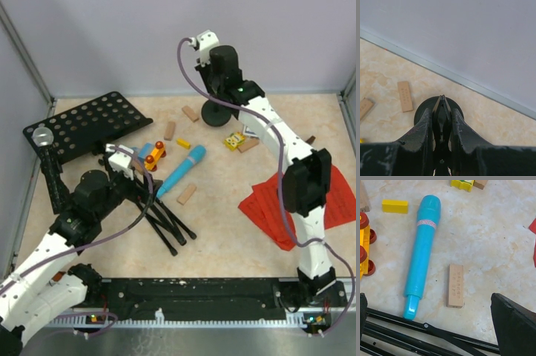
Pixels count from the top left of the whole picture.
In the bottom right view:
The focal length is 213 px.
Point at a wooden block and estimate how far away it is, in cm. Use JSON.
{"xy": [455, 285], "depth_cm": 36.0}
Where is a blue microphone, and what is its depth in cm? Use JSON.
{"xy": [421, 251], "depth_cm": 35.9}
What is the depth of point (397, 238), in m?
0.405
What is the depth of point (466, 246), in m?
0.411
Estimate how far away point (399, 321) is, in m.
0.319
